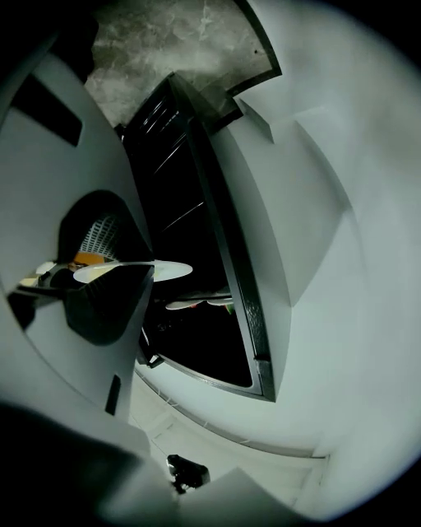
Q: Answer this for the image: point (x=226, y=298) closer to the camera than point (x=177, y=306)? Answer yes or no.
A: Yes.
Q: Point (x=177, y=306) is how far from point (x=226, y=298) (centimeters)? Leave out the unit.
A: 14.7
